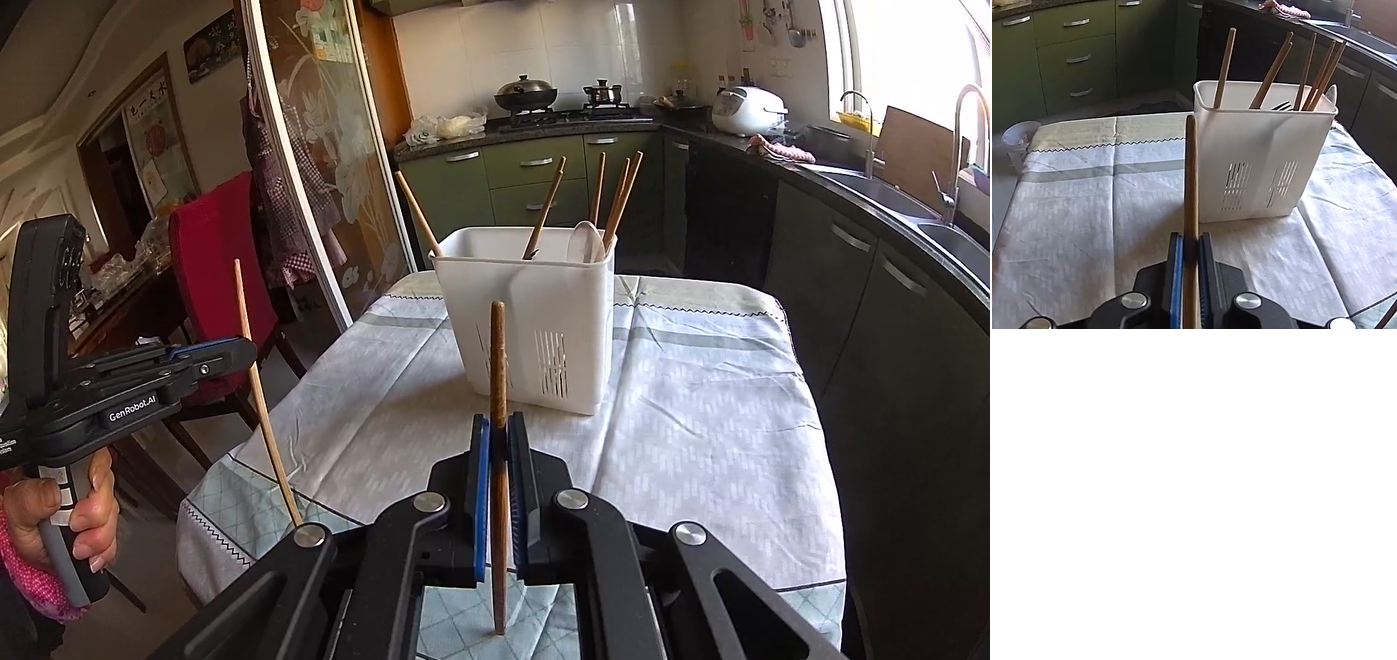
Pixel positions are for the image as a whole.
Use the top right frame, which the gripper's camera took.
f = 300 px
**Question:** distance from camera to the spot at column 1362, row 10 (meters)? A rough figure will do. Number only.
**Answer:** 1.21

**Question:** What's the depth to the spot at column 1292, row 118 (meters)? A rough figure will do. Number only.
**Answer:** 0.27

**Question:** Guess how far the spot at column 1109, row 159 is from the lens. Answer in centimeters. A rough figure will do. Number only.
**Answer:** 44

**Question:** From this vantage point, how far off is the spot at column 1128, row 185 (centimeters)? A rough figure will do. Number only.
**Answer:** 40

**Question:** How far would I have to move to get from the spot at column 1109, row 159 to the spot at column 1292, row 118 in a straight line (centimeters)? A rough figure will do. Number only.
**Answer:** 28

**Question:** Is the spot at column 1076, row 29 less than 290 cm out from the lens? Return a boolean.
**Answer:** True

